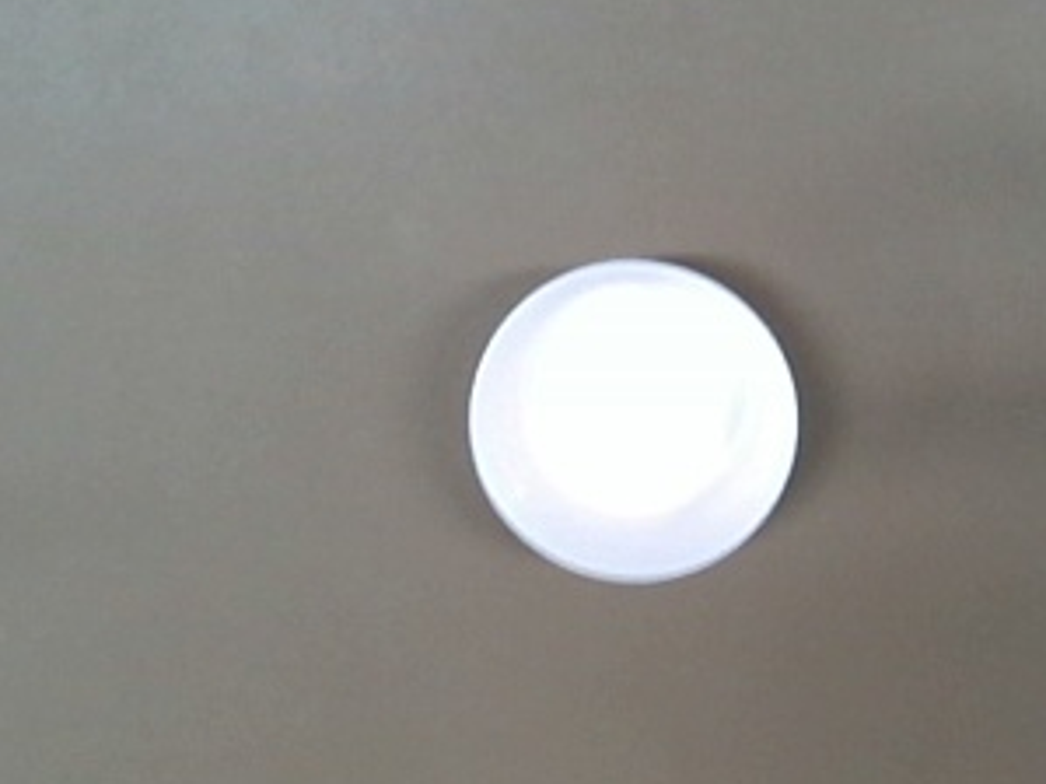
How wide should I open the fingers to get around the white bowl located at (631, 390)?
Approx. 12.2 centimetres

